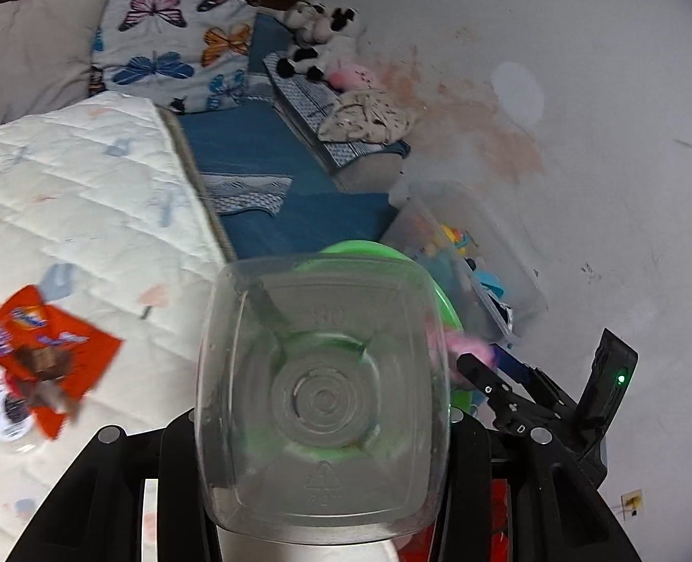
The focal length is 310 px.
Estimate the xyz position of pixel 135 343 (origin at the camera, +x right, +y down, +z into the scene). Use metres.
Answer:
(-0.163, 0.050, 0.202)

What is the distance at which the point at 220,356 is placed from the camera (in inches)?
3.10

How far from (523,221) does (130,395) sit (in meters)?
0.934

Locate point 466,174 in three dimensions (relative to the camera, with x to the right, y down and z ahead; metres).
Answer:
(0.373, -0.322, 0.877)

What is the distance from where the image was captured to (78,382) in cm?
14.5

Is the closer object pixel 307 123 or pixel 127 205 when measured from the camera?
pixel 127 205

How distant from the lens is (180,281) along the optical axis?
0.820 ft

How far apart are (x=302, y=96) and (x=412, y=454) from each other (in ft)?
3.793

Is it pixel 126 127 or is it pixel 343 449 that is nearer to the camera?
pixel 343 449

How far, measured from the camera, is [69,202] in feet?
0.717

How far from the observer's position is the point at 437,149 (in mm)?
925

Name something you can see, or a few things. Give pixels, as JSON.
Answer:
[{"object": "orange wrapper", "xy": [43, 354]}, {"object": "clear square plastic bottle", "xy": [324, 400]}]

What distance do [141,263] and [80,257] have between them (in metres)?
0.063

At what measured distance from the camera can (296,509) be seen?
61mm

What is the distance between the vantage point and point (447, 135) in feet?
2.894

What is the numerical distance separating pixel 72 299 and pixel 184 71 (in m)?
0.918

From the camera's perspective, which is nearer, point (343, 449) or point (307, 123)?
point (343, 449)

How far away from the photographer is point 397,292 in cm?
8.1
